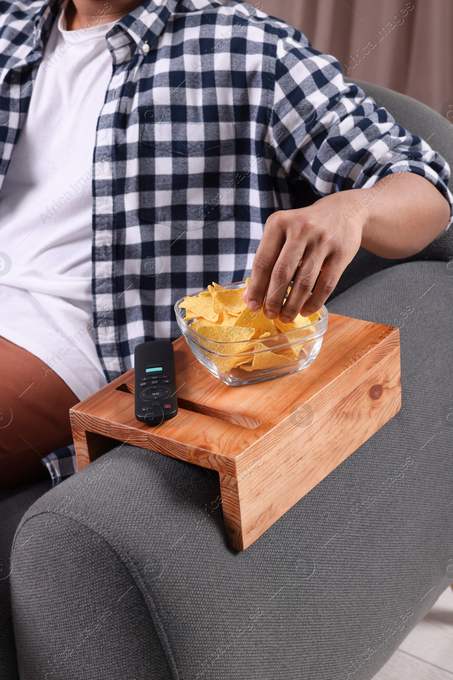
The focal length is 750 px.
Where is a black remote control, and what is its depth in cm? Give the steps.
Position in the image: (155, 382)
Edge pixels: (154, 340), (155, 425)
Apparent size = √((155 - 154)² + (425 - 340)²) = 85 px
Physical size ≈ 9.1 cm
Depth = focal length · physical size / apparent size = 750 · 9.1 / 85 = 80.3 cm
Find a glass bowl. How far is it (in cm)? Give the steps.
Position in the image: (260, 355)
Edge pixels: (191, 349), (318, 350)
Apparent size = √((318 - 191)² + (350 - 349)²) = 127 px
Physical size ≈ 13.7 cm
Depth = focal length · physical size / apparent size = 750 · 13.7 / 127 = 80.9 cm
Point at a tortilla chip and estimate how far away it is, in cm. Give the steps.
Position in the image: (225, 337)
Edge pixels: (198, 334), (249, 338)
Apparent size = √((249 - 198)² + (338 - 334)²) = 51 px
Physical size ≈ 5.5 cm
Depth = focal length · physical size / apparent size = 750 · 5.5 / 51 = 80.9 cm
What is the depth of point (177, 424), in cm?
76.5
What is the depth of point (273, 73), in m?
1.057
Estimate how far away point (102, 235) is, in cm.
109.4
